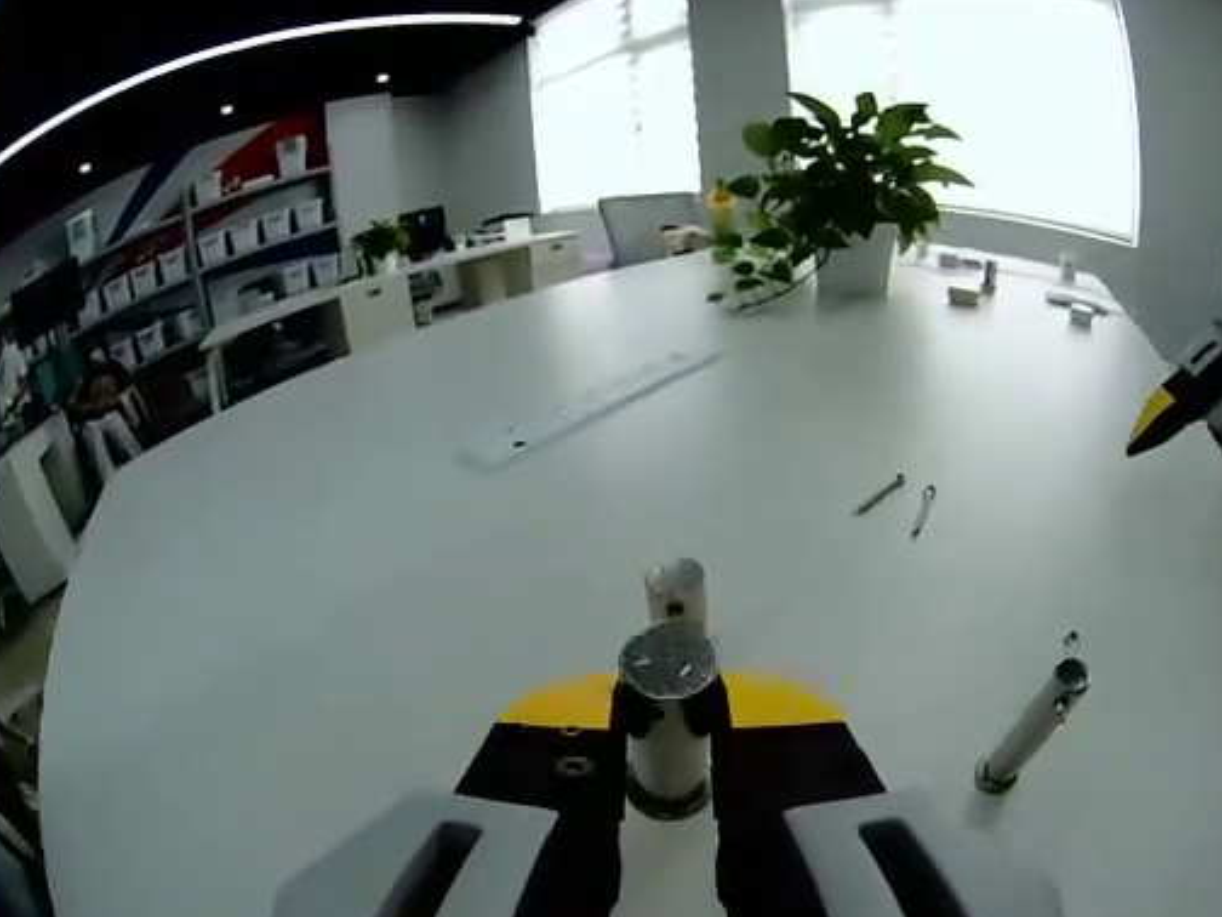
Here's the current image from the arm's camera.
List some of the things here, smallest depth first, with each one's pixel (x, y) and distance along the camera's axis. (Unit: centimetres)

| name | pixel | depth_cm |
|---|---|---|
| green potted plant | [832, 197] | 70.1 |
| green potted plant | [381, 246] | 261.0 |
| black computer monitor | [425, 229] | 310.3 |
| white storage bin | [292, 151] | 323.7 |
| white storage bin | [275, 224] | 335.9 |
| white storage bin | [294, 277] | 363.0 |

